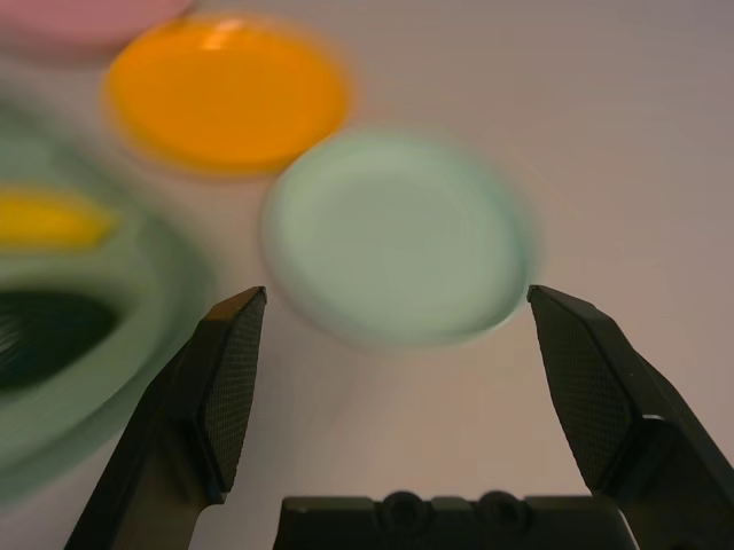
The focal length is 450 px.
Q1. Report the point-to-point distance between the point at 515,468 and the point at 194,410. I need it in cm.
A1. 24.2 cm

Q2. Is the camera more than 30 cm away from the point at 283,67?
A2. Yes

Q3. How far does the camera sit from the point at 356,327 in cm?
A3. 29.7 cm

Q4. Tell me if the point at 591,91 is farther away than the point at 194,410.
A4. Yes

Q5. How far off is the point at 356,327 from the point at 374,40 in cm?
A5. 32.1 cm

